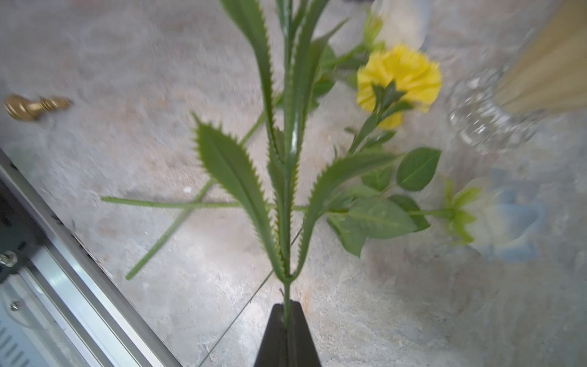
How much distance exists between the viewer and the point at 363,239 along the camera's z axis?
0.225m

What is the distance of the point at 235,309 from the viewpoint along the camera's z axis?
0.745 ft

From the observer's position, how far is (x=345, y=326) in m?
0.220

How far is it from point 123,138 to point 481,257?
44.2cm

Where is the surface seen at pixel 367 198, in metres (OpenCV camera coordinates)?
(0.083, 0.008, 0.212)

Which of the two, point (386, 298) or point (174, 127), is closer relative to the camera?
point (386, 298)

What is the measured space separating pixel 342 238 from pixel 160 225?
0.692 ft

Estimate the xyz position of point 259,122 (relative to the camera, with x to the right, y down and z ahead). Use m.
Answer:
(-0.034, -0.077, 0.256)

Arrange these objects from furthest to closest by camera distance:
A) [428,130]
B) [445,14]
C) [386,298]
1. [445,14]
2. [428,130]
3. [386,298]

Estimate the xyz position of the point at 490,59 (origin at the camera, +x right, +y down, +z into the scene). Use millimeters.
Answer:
(250, -149, 251)

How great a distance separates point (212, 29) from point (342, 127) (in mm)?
216

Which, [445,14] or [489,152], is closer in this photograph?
[489,152]

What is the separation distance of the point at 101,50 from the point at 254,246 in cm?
32.6

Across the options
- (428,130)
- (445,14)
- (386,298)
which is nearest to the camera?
(386,298)

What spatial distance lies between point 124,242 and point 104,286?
0.050 m

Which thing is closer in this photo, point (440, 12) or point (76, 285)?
point (76, 285)

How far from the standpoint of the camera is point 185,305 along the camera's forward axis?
231 millimetres

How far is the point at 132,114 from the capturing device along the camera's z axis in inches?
10.48

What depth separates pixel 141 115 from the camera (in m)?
0.266

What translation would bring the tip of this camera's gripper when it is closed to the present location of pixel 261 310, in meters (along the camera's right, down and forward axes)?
(-0.028, 0.073, 0.130)

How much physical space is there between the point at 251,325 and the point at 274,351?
7.33 inches

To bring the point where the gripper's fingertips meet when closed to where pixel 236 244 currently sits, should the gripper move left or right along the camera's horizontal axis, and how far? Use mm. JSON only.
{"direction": "left", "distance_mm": 58}

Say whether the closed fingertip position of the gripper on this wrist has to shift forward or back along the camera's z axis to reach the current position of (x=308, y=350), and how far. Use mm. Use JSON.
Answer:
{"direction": "back", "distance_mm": 30}

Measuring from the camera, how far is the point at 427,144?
24.2cm

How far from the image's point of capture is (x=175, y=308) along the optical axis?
0.757 feet

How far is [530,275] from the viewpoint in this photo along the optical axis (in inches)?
8.61

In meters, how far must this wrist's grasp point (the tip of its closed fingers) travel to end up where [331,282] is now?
0.147
